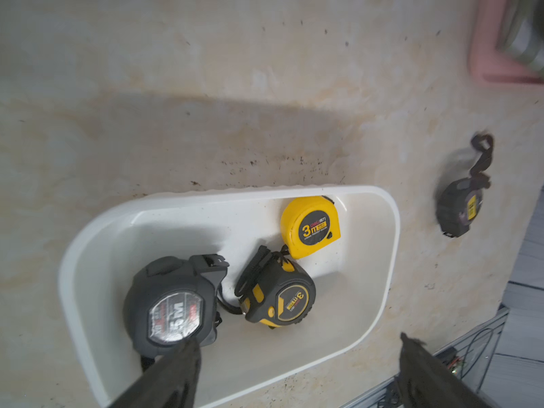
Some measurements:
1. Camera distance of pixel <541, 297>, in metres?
0.461
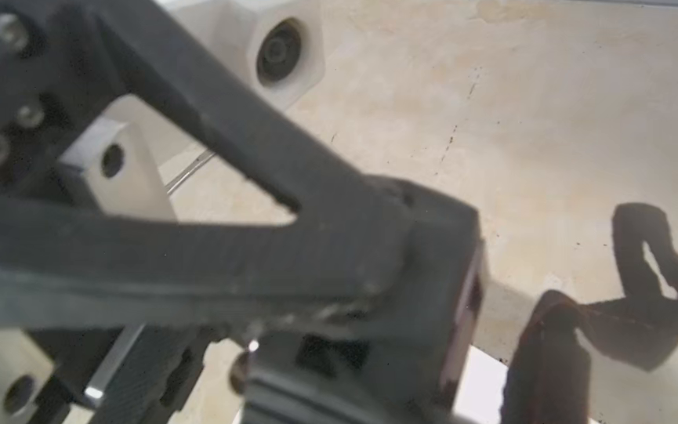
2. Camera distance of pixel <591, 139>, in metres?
0.395
